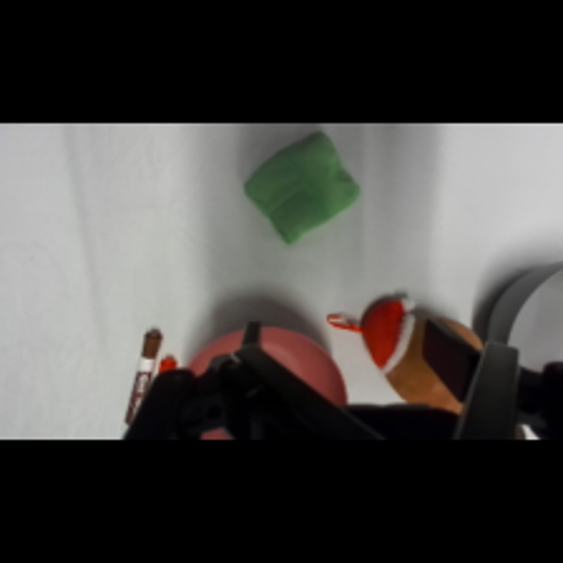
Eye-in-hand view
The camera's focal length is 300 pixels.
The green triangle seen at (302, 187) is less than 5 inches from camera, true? nope
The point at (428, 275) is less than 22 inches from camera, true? yep
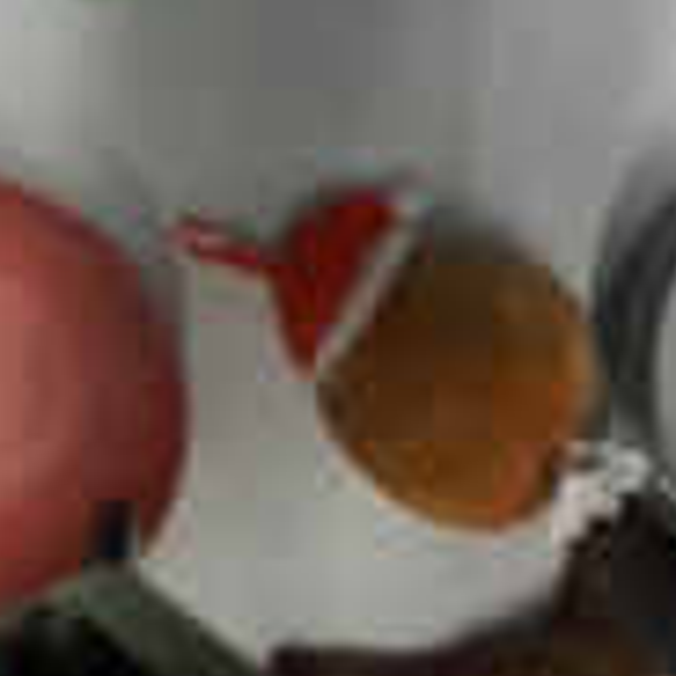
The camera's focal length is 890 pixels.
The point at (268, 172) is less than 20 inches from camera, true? yep
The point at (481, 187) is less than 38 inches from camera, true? yep
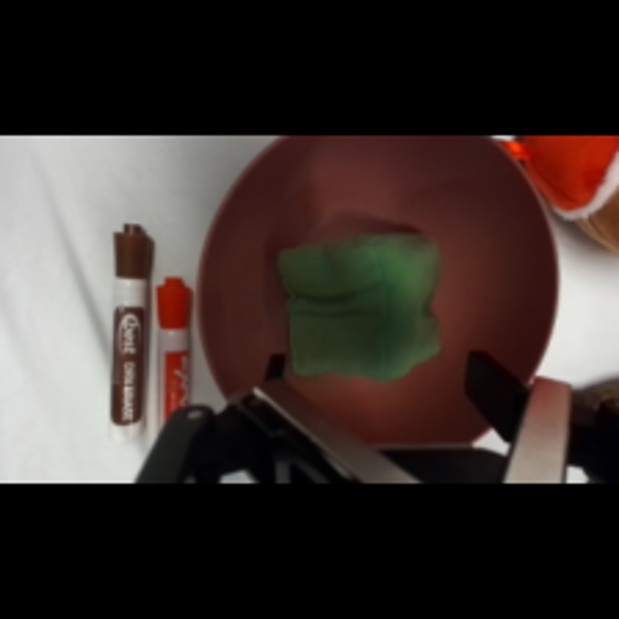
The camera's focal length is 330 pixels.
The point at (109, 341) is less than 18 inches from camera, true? yep
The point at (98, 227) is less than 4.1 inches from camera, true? nope
